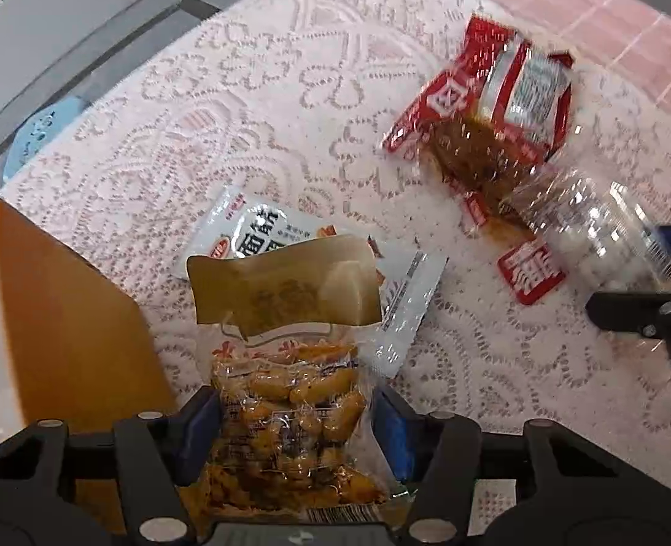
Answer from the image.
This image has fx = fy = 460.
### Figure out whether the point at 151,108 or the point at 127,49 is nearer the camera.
The point at 151,108

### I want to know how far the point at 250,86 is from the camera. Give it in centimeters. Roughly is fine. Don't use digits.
Thirty-one centimetres

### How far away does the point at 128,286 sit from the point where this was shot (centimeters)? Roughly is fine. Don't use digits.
Twenty-five centimetres

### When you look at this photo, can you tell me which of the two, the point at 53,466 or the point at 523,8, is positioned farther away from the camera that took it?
The point at 523,8

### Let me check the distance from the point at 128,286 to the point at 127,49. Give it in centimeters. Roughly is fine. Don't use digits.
One hundred fifteen centimetres

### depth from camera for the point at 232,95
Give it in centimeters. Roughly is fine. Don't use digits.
Thirty-one centimetres

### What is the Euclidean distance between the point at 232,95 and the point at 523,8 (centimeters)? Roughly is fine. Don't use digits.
Twenty-four centimetres

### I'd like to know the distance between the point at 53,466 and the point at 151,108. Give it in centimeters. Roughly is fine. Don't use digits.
Thirty-two centimetres

